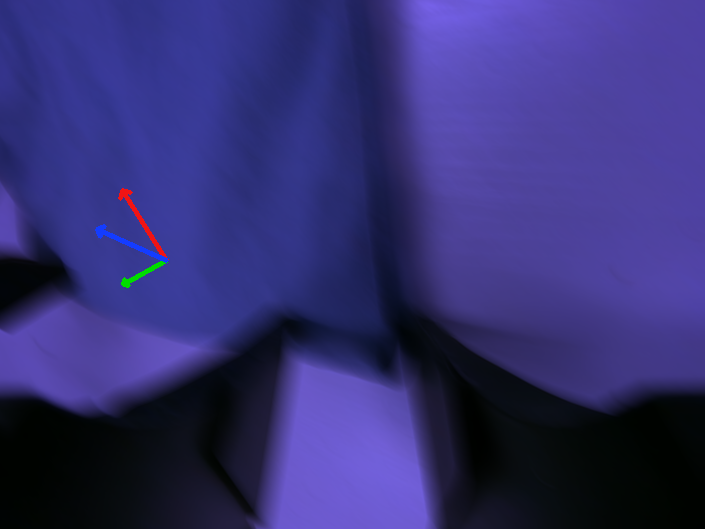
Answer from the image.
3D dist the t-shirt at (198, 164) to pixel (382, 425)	12.9 cm
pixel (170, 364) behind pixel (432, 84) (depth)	13.8 cm
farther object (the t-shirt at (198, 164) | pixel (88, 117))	pixel (88, 117)
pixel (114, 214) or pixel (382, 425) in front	pixel (382, 425)
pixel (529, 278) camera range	12.4 cm
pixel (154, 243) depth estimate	20.9 cm
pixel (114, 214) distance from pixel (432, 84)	17.6 cm
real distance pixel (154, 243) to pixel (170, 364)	8.8 cm
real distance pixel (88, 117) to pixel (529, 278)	20.9 cm
